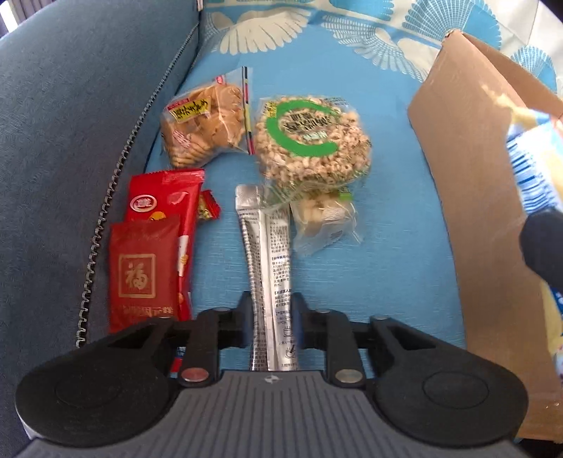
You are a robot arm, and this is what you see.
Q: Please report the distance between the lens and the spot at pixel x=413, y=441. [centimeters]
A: The depth is 3.6 centimeters.
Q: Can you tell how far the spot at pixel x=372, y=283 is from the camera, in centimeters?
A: I'd estimate 18.2 centimeters.
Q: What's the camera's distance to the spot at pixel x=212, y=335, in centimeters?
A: 7.9 centimeters.
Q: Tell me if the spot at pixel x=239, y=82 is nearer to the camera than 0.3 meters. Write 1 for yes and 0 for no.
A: 1
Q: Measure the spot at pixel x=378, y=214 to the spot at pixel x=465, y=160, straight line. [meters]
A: About 0.095 meters apart.
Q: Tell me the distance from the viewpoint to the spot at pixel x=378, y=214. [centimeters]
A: Its depth is about 20.5 centimeters.
